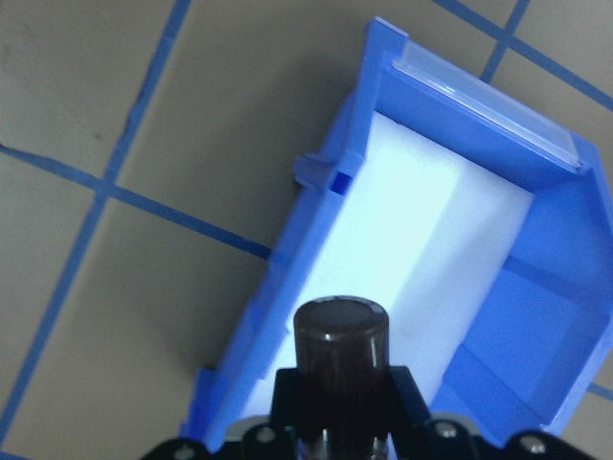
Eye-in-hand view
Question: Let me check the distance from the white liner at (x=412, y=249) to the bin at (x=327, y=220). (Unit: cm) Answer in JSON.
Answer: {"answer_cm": 14.9}

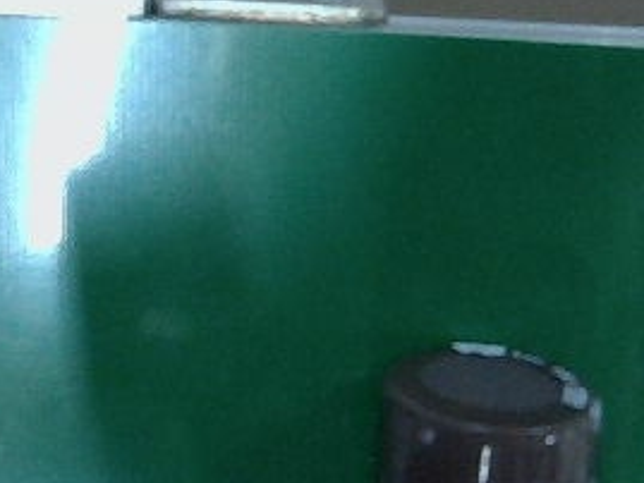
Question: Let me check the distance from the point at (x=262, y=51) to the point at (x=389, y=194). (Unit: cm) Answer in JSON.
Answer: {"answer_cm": 2.8}

